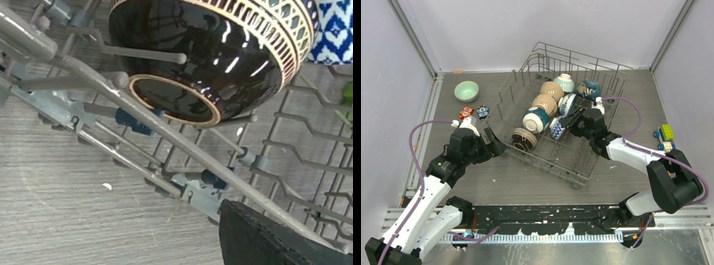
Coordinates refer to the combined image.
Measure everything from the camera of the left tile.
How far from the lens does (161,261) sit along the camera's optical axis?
14.19 inches

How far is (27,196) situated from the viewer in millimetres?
280

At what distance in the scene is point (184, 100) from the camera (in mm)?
228

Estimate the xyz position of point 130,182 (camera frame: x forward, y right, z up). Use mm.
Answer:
(334, -35, -38)

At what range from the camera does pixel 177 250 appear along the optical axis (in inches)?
14.60

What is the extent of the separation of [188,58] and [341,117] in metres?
0.335

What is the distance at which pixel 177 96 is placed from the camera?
0.749 ft

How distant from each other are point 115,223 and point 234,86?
0.159m

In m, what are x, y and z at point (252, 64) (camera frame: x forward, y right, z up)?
(0.214, 0.034, 0.031)

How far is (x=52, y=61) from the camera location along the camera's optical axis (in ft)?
0.410

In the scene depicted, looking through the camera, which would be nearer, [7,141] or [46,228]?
[7,141]

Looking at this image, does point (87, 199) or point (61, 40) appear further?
point (87, 199)

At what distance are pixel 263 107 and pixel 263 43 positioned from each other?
0.719 ft

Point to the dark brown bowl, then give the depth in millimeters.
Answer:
(226, 27), 201 millimeters

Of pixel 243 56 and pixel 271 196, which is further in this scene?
pixel 271 196

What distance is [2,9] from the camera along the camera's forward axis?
0.111 metres

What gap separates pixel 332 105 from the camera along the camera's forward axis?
0.482 m

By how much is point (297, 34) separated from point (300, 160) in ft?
0.865
